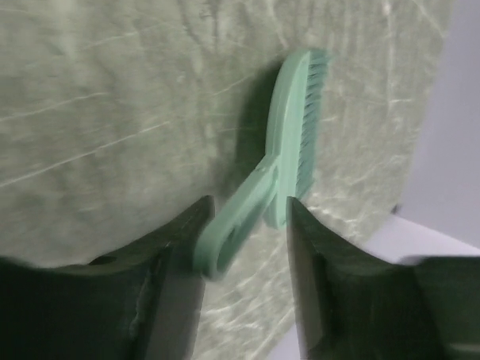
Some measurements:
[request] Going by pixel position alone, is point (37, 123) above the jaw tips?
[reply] Yes.
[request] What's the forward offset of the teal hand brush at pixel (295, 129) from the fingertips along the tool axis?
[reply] 6.2 centimetres more.
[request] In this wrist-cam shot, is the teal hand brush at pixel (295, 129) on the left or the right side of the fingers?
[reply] The teal hand brush at pixel (295, 129)? right.
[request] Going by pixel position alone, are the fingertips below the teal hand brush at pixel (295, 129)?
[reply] Yes.
